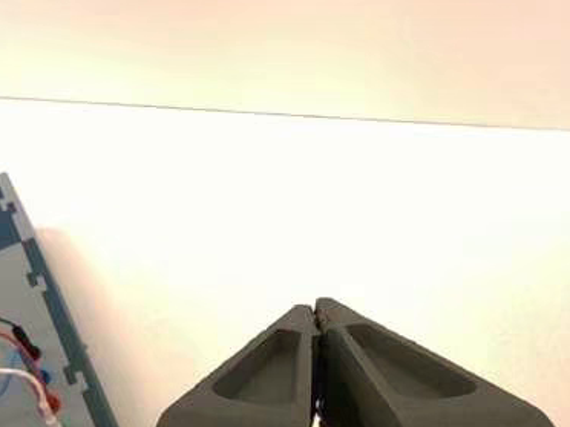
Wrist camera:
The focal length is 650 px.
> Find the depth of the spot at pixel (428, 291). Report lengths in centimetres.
58.1 cm
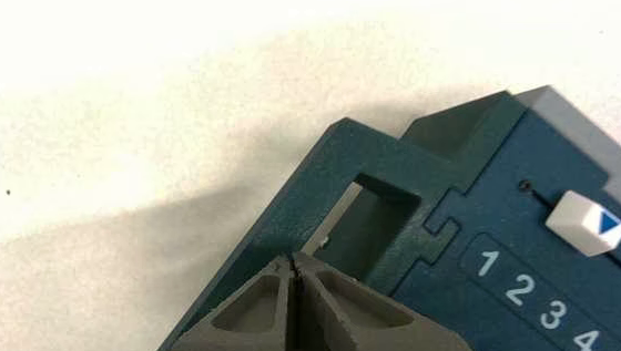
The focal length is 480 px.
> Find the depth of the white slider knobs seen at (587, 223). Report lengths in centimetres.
15.3 cm
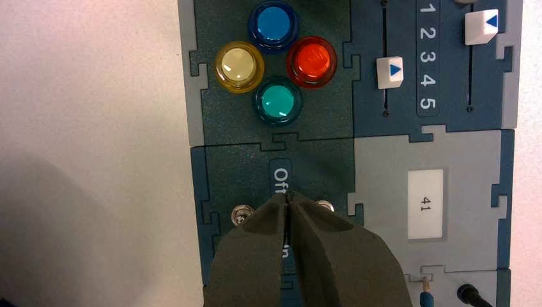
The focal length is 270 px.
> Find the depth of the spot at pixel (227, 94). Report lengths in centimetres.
18.0 cm
